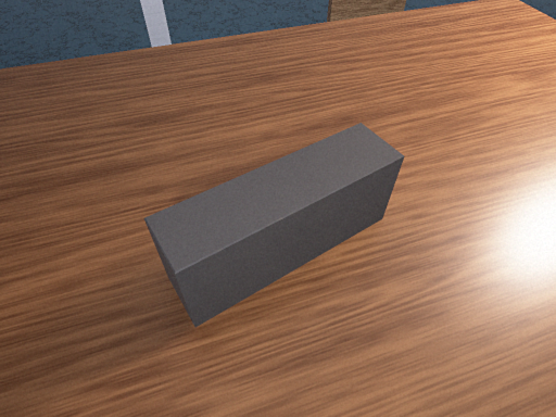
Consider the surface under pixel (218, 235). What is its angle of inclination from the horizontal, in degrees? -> approximately 0°
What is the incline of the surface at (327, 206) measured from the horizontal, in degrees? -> approximately 90°
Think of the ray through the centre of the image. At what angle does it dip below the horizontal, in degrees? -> approximately 50°
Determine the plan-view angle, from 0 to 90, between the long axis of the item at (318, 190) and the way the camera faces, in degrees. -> approximately 56°
